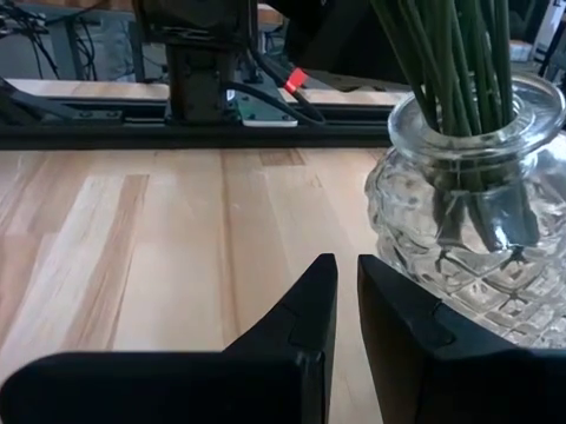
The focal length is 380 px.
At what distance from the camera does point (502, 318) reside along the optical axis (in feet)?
0.340

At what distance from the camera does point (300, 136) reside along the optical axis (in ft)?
1.187

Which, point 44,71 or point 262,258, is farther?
point 44,71

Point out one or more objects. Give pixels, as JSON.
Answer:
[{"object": "knobbly glass vase", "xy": [480, 236]}]

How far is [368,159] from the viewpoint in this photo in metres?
0.354

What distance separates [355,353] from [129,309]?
0.112 m

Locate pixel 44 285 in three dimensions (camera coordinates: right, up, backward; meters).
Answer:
(-0.121, -0.037, -0.206)

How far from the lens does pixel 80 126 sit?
0.322 metres

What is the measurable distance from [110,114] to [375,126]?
0.240 metres

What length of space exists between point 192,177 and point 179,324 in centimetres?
14.4

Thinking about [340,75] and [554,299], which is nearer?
[554,299]

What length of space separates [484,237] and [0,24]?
61.62 inches

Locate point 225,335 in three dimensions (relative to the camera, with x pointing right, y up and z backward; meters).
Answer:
(-0.027, -0.058, -0.185)

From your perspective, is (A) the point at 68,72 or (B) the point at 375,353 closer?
(B) the point at 375,353

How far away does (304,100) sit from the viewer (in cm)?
36.8

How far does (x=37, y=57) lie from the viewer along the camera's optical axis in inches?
53.72

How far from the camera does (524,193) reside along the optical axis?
97 millimetres

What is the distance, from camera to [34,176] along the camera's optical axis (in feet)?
0.964
